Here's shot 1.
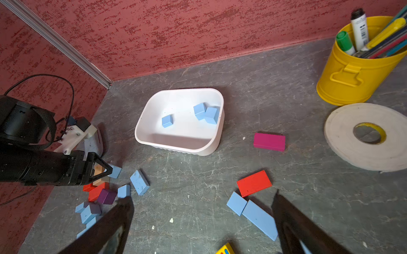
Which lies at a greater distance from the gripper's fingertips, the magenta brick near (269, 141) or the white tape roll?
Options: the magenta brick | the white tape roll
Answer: the white tape roll
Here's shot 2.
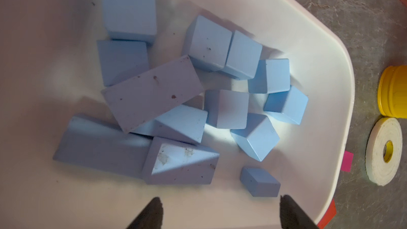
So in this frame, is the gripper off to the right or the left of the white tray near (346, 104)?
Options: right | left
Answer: left
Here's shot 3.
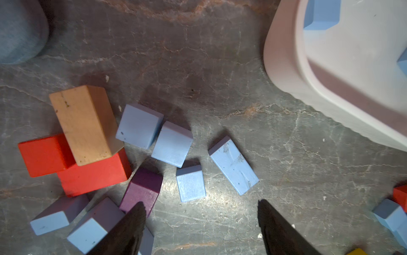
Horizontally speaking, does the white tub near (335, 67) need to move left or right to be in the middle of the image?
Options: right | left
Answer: left
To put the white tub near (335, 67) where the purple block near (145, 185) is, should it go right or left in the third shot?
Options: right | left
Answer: left
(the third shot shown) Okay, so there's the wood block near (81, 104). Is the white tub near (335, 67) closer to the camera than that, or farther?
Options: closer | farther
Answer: farther
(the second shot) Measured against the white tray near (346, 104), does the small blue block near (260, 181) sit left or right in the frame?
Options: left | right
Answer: left
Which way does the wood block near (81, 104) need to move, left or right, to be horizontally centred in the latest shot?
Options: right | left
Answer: right
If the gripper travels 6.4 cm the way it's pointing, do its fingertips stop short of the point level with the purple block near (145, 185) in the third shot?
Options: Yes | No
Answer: No
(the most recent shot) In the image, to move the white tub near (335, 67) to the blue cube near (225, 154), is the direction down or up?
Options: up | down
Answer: down
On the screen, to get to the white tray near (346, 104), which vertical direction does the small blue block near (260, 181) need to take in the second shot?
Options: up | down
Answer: up
